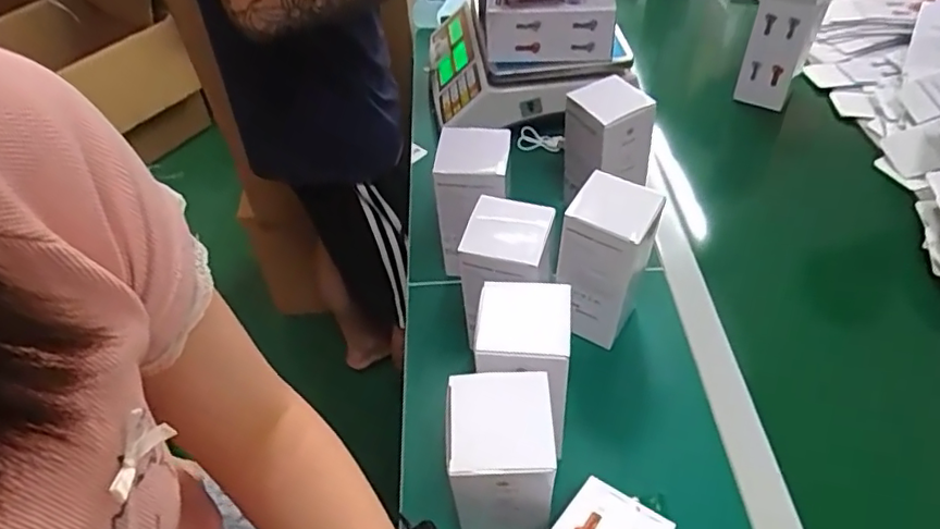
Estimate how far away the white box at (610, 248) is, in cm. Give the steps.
Edge pixels: (627, 180), (575, 335)
Actual size ≈ 16.1 cm
Size in pixels = √((627 − 575)² + (335 − 180)²) = 163 px
Focal length ≈ 630 px
Depth = focal length × actual size ÷ size in pixels = 630 × 16.1 ÷ 163 = 62.2 cm
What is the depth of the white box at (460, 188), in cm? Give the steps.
Edge pixels: (463, 127), (457, 277)
Actual size ≈ 16.5 cm
Size in pixels = √((463 − 457)² + (277 − 127)²) = 150 px
Depth = focal length × actual size ÷ size in pixels = 630 × 16.5 ÷ 150 = 69.3 cm
